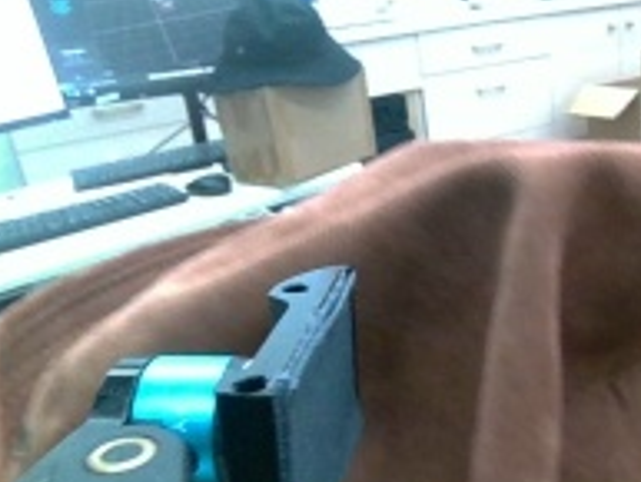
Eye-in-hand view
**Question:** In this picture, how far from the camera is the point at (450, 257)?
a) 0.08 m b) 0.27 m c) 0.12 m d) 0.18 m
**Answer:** c

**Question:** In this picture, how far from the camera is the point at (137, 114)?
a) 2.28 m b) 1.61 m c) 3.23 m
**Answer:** a

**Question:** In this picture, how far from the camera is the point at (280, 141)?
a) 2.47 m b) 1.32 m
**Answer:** b

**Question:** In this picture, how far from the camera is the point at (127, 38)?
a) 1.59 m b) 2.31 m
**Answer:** a

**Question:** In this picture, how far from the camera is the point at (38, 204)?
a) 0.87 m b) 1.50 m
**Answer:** b

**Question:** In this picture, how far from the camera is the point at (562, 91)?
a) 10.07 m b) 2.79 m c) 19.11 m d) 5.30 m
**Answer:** b

